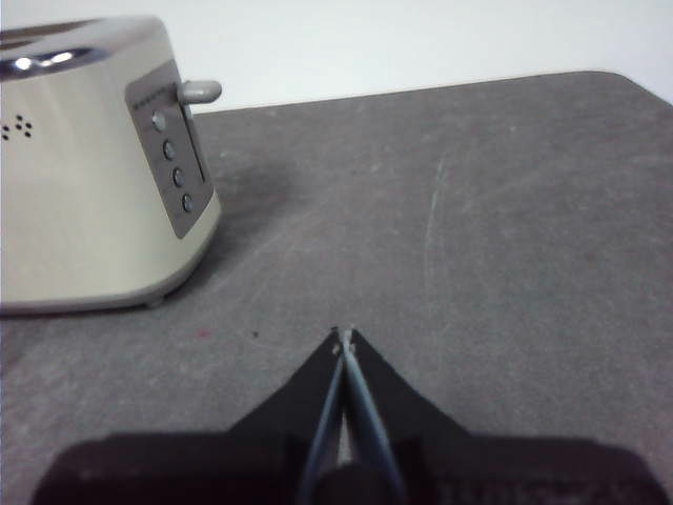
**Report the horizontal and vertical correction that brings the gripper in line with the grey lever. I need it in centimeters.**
10.8 cm to the left and 5.5 cm up, then it's aligned.

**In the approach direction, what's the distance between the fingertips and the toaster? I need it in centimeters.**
That'd be 18.9 cm.

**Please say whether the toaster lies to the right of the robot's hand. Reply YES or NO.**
NO

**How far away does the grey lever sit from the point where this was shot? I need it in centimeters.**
About 34.2 cm.

